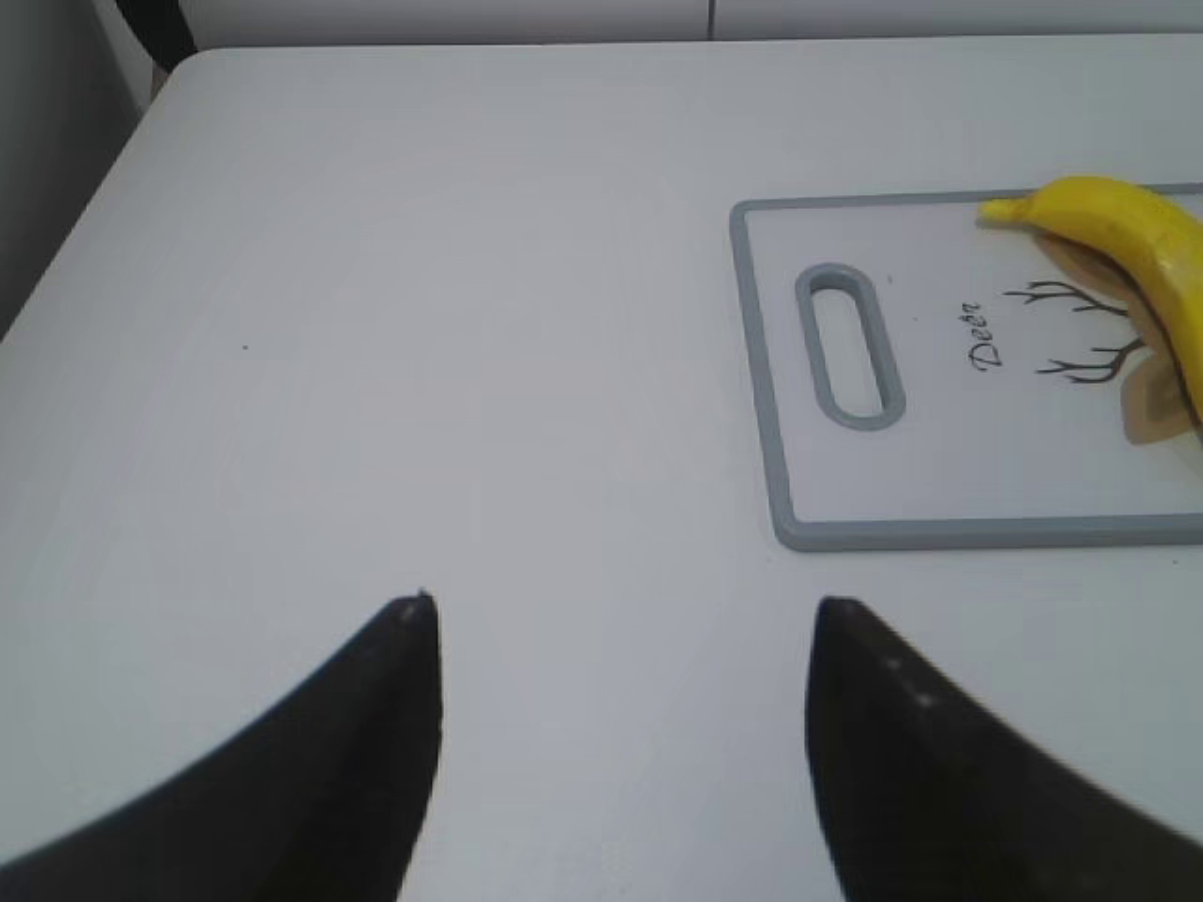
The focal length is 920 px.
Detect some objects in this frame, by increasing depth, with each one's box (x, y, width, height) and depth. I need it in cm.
1. white cutting board: [731, 192, 472, 359], 41.1 cm
2. yellow banana: [979, 177, 224, 240], 45.0 cm

